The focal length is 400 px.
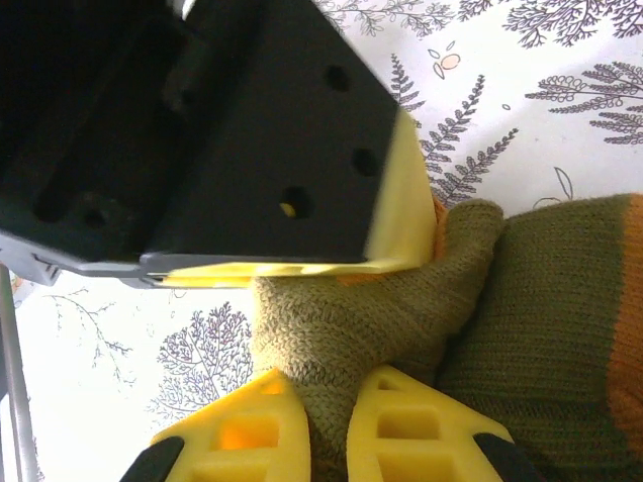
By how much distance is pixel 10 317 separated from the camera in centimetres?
24.7

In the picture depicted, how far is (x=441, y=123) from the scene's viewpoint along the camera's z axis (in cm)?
14.0

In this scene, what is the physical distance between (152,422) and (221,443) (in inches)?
4.25

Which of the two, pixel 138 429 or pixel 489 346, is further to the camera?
pixel 138 429

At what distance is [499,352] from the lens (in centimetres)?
8.9

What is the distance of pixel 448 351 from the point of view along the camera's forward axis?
0.320 ft

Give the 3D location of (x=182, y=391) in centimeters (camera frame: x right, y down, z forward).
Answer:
(-5.3, 5.7, 15.0)

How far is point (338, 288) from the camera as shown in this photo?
3.17 inches

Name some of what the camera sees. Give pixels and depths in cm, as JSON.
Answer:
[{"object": "olive sock", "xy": [564, 303], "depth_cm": 8.3}]

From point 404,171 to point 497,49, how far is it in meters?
0.097

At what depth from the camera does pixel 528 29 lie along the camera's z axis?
0.137 m

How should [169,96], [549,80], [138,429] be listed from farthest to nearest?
[138,429] > [549,80] > [169,96]

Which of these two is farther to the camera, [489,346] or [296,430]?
[489,346]

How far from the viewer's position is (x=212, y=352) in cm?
15.0

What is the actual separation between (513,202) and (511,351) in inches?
1.86

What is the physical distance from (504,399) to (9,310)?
0.292 meters

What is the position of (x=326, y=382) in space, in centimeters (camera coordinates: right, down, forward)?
(0.1, 2.7, 7.4)

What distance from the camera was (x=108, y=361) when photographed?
179 millimetres
